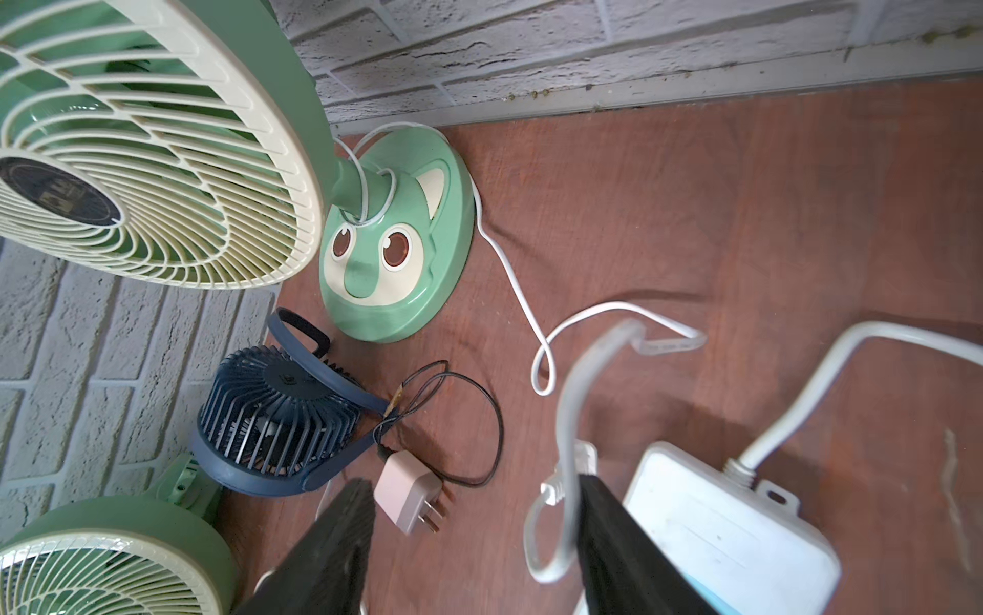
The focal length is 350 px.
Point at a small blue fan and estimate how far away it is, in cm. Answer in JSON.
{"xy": [284, 408], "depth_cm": 28.3}
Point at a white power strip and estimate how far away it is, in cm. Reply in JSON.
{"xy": [759, 562], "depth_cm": 15.7}
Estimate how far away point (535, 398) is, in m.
0.259
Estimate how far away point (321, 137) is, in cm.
20.0
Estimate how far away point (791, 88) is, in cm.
20.6
